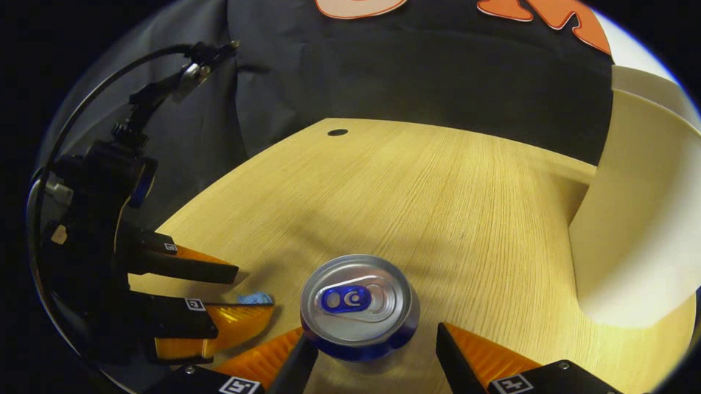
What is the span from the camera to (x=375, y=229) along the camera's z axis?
287 millimetres

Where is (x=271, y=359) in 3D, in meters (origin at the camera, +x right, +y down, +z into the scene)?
(-0.045, 0.094, 0.090)

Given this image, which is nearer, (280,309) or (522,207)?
(280,309)

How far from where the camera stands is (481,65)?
0.379m

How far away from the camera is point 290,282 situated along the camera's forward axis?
0.229 m

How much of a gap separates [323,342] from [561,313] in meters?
0.234

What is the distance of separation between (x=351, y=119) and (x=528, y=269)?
64.1cm

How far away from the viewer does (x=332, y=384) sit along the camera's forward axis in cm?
13.1

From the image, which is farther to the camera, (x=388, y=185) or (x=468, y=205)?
(x=388, y=185)

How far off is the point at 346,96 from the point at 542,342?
0.752 metres

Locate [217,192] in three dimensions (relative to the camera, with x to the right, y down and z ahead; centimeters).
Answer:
(-26.9, -2.0, 42.3)

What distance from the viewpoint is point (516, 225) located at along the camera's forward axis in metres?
0.252

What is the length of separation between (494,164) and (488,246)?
0.239 m

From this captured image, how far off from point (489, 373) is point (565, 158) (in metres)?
0.604

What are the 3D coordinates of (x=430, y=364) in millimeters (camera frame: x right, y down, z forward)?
(63, 152, 137)

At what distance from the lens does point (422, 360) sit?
0.141 metres

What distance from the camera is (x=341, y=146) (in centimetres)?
52.4

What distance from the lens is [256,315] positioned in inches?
6.50

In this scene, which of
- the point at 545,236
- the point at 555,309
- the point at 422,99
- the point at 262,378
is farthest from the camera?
the point at 422,99

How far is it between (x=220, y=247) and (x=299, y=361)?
0.246m

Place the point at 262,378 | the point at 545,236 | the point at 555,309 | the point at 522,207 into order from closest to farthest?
the point at 262,378
the point at 555,309
the point at 545,236
the point at 522,207

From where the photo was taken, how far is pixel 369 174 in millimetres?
405

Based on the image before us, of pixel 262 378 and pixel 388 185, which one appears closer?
pixel 262 378
